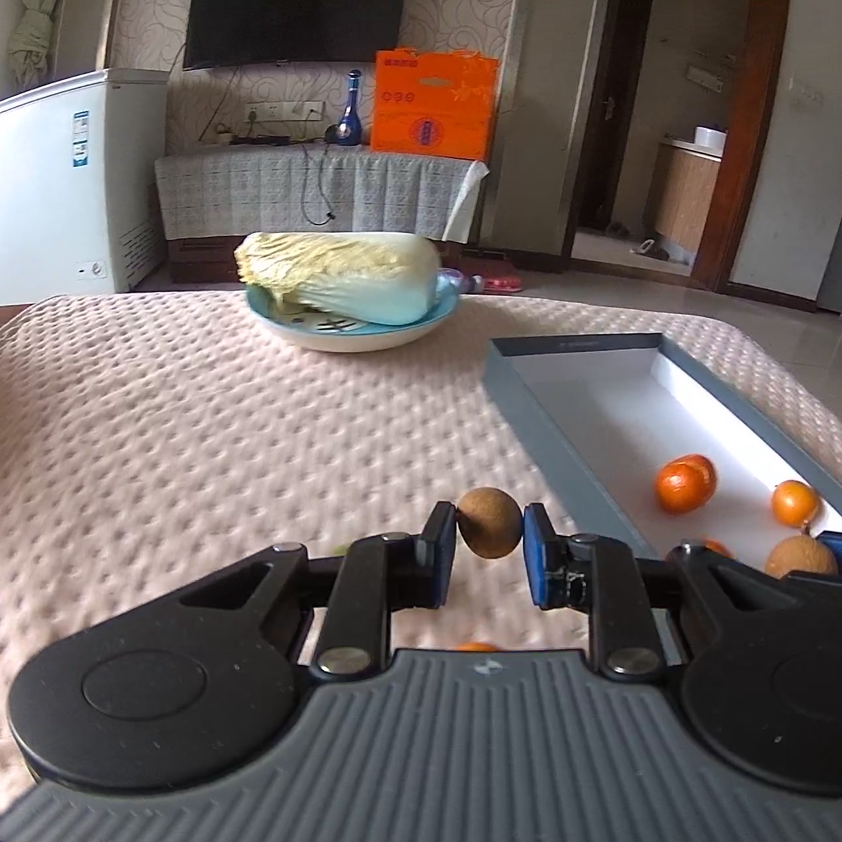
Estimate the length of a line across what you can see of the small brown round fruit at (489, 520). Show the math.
Physical span ~ 2.3 cm
Edge pixels: (489, 487), (489, 559)
Apparent span = 559 - 487 = 72 px
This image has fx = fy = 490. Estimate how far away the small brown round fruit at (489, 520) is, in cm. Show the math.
Depth = focal length * physical span / apparent span = 490 * 2.3 / 72 = 15.7 cm
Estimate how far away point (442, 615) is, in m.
0.212
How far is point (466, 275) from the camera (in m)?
1.857
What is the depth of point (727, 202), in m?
2.299
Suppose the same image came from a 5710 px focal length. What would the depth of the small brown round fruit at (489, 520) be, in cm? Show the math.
Depth = focal length * physical span / apparent span = 5710 * 2.3 / 72 = 182.4 cm
